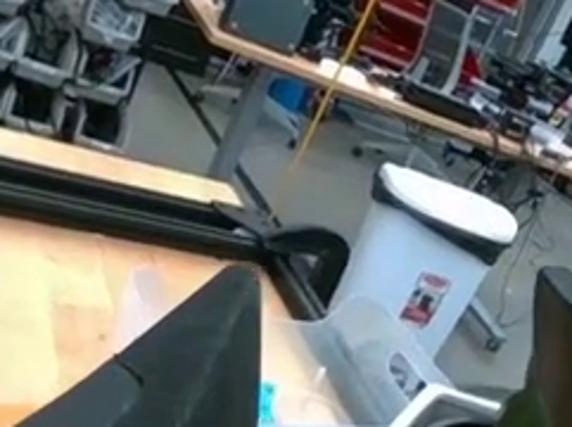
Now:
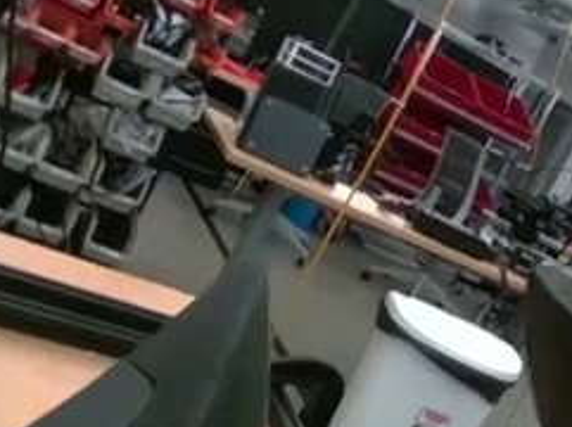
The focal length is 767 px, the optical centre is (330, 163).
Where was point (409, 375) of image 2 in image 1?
[408, 243]
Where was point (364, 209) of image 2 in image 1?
[353, 84]
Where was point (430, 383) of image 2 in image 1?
[429, 248]
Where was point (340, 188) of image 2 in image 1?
[327, 64]
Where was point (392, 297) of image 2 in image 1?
[386, 169]
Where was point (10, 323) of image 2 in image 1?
[12, 211]
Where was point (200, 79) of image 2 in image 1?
out of view
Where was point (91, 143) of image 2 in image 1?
[70, 35]
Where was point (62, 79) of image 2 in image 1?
out of view
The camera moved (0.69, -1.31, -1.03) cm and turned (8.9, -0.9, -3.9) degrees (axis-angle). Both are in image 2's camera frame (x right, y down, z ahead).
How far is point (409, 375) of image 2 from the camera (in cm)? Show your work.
Same point in image 1: (408, 243)
Lens distortion: small
Corrected for the turn = (408, 243) rotated by (-8.9, 0.9, 3.9) degrees = (413, 372)
Shift in x = 413 - 409 = 4 px, too small to triangulate
Depth by eye ≈ 199.6 cm
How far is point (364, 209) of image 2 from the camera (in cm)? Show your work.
Same point in image 1: (353, 84)
Lens distortion: small
Corrected for the turn = (353, 84) rotated by (-8.9, 0.9, 3.9) degrees = (366, 206)
Shift in y = 206 - 209 = -3 px, too small to triangulate
Depth by eye ≈ 229.4 cm
